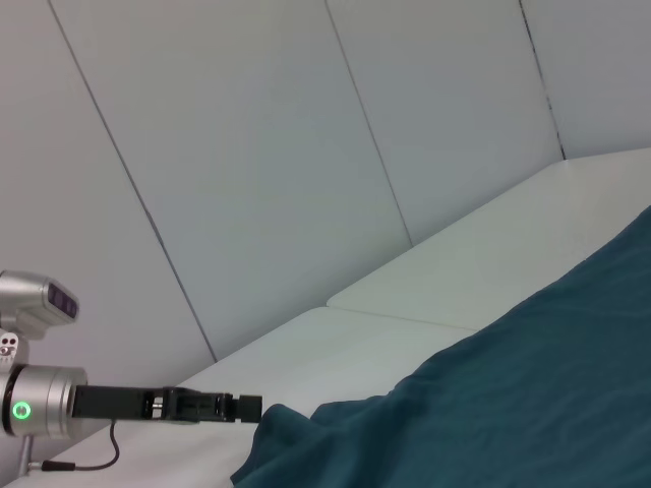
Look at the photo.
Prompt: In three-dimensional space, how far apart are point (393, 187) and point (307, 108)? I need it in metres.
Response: 0.202 metres

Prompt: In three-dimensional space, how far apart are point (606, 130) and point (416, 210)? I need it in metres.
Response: 0.373 metres

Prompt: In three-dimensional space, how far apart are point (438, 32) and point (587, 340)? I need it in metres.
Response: 0.706 metres

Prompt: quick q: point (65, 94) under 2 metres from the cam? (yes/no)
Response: yes

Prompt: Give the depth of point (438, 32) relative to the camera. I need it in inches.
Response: 42.2 inches

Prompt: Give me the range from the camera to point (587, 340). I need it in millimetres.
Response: 529 millimetres

